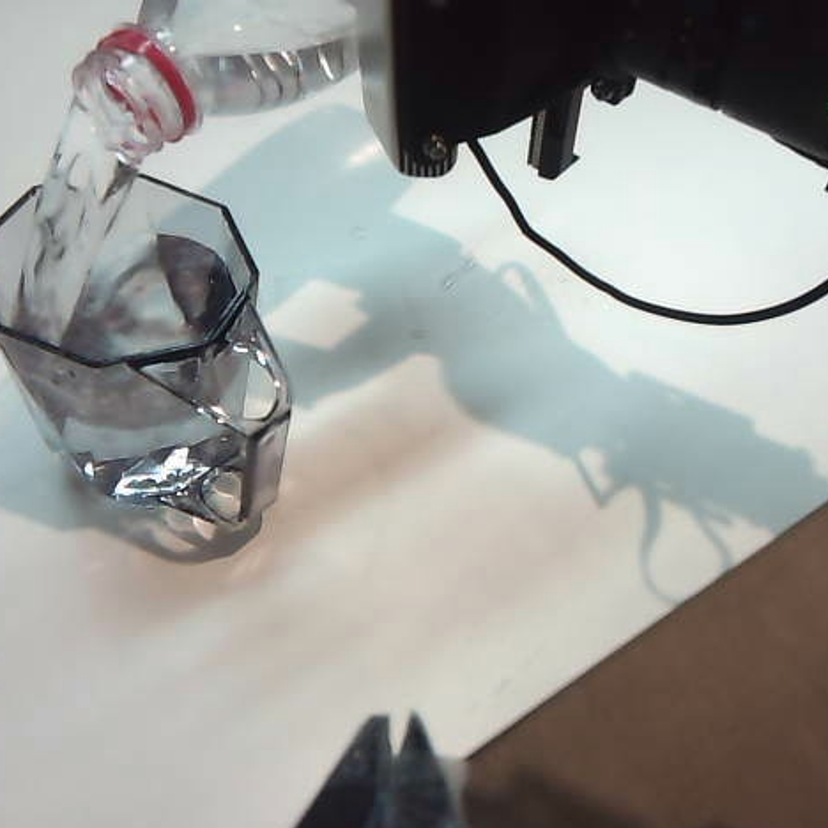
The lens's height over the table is twenty-nine centimetres.
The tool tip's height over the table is nineteen centimetres.
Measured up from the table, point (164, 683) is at zero centimetres.
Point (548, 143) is eleven centimetres above the table.
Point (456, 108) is fifteen centimetres above the table.
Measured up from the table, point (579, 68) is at sixteen centimetres.
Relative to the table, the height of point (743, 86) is seventeen centimetres.
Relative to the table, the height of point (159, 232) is nine centimetres.
